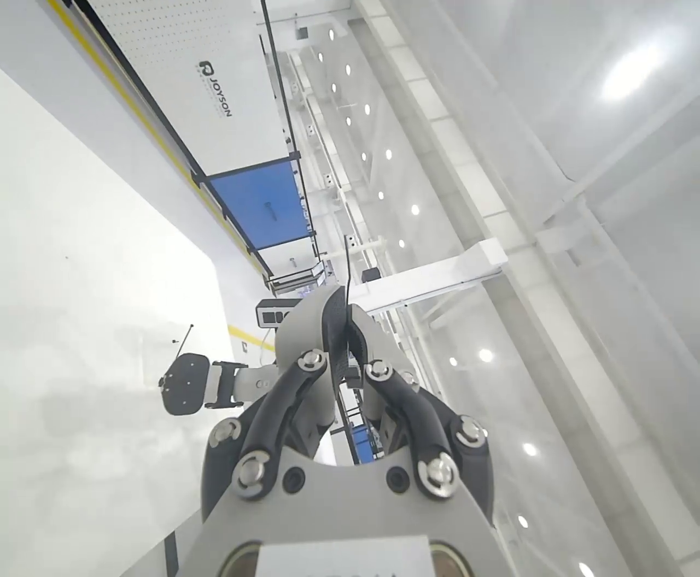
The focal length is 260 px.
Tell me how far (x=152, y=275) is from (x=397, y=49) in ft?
16.104

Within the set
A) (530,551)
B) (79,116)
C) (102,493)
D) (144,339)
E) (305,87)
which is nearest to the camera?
(102,493)

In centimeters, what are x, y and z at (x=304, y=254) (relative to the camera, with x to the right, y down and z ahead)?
(-65.3, -76.6, 383.8)

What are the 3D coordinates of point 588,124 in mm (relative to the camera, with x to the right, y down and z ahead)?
(2021, -1508, 1977)

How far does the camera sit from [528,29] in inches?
86.39

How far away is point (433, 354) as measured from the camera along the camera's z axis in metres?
4.720

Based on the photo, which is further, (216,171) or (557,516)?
(557,516)

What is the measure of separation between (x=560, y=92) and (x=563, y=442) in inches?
139.76

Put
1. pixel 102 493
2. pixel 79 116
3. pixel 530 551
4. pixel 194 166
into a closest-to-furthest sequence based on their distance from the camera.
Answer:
pixel 102 493 → pixel 79 116 → pixel 194 166 → pixel 530 551

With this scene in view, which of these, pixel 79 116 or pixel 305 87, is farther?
pixel 305 87

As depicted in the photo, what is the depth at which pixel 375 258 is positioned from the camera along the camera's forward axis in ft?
16.700

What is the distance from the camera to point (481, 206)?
2.854 metres

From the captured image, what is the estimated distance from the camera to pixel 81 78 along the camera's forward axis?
47.14 inches

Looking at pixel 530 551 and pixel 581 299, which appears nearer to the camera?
pixel 581 299

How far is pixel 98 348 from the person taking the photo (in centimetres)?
31.2

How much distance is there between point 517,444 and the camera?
10.925ft

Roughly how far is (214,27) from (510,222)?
3091 mm

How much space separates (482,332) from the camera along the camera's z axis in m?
3.572

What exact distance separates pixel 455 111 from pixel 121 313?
13.391 feet

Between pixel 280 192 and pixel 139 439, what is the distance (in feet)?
9.189

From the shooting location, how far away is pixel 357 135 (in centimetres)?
500.8

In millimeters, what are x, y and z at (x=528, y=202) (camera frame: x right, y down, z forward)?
(1934, -1083, 2608)

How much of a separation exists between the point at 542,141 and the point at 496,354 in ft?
8.237
